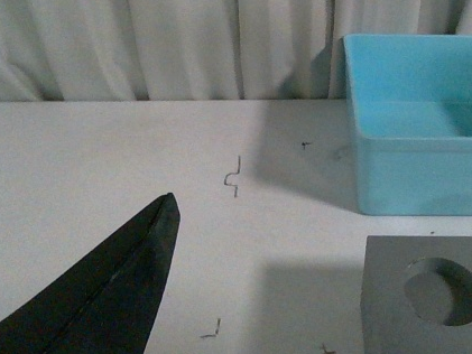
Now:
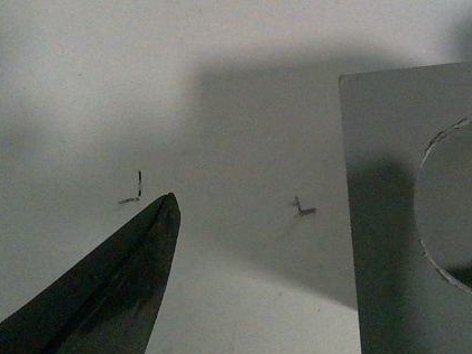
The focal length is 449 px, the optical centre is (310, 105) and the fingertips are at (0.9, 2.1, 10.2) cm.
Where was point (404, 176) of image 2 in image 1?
[398, 273]
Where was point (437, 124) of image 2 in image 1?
[412, 256]
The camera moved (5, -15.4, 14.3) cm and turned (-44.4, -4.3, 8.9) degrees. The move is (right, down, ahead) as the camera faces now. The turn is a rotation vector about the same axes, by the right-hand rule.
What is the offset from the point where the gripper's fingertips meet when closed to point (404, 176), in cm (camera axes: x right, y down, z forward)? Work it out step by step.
In image 1: (398, 273)
Lens distortion: small
Without the rotation = (398, 273) rotated by (44.4, 4.3, -8.9) degrees = (436, -113)
Disparity in y = -113 - 176 = -289 px
Pixels from centre = -113 - 105 = -218 px
Depth = (focal length · move down - pixels from centre · move ahead) / disparity = (449 · (-15.4) - (-218) · 14.3) / (-289) = (-6914.6 - (-3117.4)) / (-289) = -3797.2 / (-289) = 13.1 cm
Right of the camera = (x - centre x) · depth / focal length = (404 - 310) · 13.1 / 449 = 2.7 cm
Down from the camera = (y - centre y) · depth / focal length = (176 - 105) · 13.1 / 449 = 2.1 cm
From the fingertips = (right, down, depth) - fingertips = (2.7, 2.1, 13.1) - (0.9, 2.1, 10.2) = (1.8, 0.0, 2.9) cm
If I closed now, would that point be between the fingertips? no
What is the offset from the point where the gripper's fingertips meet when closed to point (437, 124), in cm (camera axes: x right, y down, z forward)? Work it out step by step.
In image 1: (412, 256)
Lens distortion: small
Without the rotation = (412, 256) rotated by (44.4, 4.3, -8.9) degrees = (452, -135)
Disparity in y = -135 - 124 = -259 px
Pixels from centre = -135 - 105 = -240 px
Depth = (focal length · move down - pixels from centre · move ahead) / disparity = (449 · (-15.4) - (-240) · 14.3) / (-259) = (-6914.6 - (-3432)) / (-259) = -3482.6 / (-259) = 13.4 cm
Right of the camera = (x - centre x) · depth / focal length = (437 - 310) · 13.4 / 449 = 3.8 cm
Down from the camera = (y - centre y) · depth / focal length = (124 - 105) · 13.4 / 449 = 0.6 cm
From the fingertips = (right, down, depth) - fingertips = (3.8, 0.6, 13.4) - (0.9, 2.1, 10.2) = (2.9, -1.5, 3.2) cm
If I closed now, would that point be between the fingertips? no
